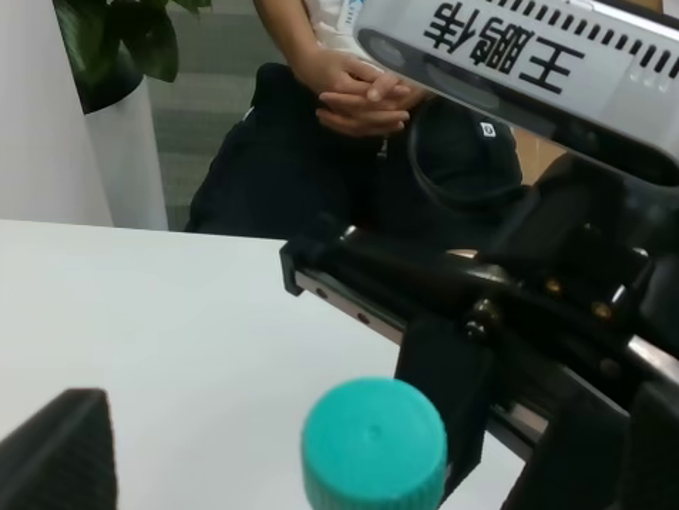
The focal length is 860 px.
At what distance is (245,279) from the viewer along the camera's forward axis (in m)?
0.663

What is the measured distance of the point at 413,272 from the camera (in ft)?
0.737

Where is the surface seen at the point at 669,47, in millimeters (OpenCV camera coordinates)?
(64, -40, 167)

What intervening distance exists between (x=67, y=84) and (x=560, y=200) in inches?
35.48

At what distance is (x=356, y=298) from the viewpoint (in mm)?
237

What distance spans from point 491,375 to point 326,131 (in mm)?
919

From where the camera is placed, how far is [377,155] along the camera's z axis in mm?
1123

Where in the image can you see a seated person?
[382,74]

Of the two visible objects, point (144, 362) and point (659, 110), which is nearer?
point (659, 110)

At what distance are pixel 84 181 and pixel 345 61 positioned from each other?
355 mm

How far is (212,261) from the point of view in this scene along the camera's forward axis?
2.238 ft

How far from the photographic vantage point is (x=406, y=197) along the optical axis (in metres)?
1.077

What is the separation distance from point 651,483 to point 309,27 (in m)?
1.072

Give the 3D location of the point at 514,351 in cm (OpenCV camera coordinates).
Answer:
(4.2, 2.3, 21.0)

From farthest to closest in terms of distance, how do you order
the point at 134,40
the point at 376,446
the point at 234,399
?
the point at 134,40, the point at 234,399, the point at 376,446

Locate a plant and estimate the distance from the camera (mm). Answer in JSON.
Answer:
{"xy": [147, 29], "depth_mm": 1245}

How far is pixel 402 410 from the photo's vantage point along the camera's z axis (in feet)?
0.429

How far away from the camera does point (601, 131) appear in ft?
0.566

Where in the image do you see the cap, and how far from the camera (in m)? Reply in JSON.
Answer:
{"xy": [373, 455], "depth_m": 0.124}

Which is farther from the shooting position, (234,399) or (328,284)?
(234,399)
